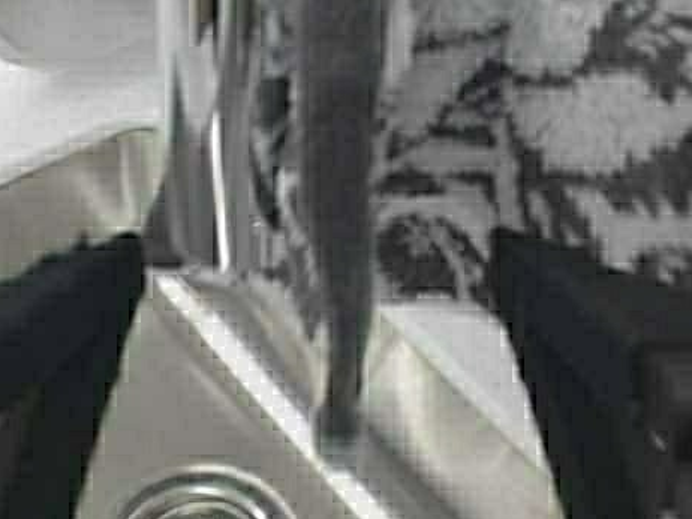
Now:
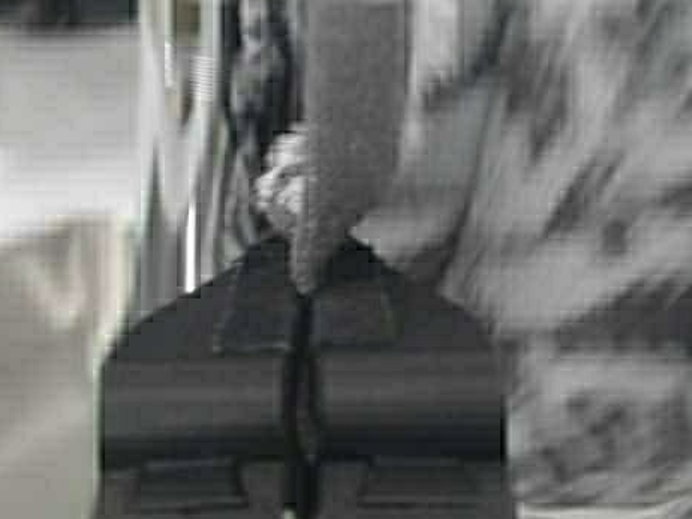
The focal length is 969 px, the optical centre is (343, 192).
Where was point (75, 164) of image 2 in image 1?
[117, 80]
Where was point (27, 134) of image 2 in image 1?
[68, 52]
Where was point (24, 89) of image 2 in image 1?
[63, 8]
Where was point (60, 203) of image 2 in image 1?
[104, 119]
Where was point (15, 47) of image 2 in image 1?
out of view
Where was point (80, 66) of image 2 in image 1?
out of view
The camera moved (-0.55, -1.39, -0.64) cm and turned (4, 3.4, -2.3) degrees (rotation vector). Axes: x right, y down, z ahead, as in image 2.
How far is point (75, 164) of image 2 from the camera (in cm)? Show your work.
Same point in image 1: (117, 80)
Lens distortion: small
Without the rotation = (117, 80) rotated by (-4, -3.4, 2.3) degrees = (60, 137)
Parallax in y = 137 − 164 = -27 px
Pixels from centre = 137 − 192 = -55 px
Depth = (focal length × move down − pixels from centre × move ahead) / parallax = (969 × (-1.39) − (-55) × (-0.64)) / (-27) = (-1346.91 − 35.2) / (-27) = -1382.11 / (-27) = 51.2 cm
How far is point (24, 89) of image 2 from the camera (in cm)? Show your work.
Same point in image 1: (63, 8)
Lens distortion: small
Without the rotation = (63, 8) rotated by (-4, -3.4, 2.3) degrees = (9, 62)
Parallax in y = 62 − 89 = -27 px
Pixels from centre = 62 − 192 = -130 px
Depth = (focal length × move down − pixels from centre × move ahead) / parallax = (969 × (-1.39) − (-130) × (-0.64)) / (-27) = (-1346.91 − 83.2) / (-27) = -1430.11 / (-27) = 53.0 cm
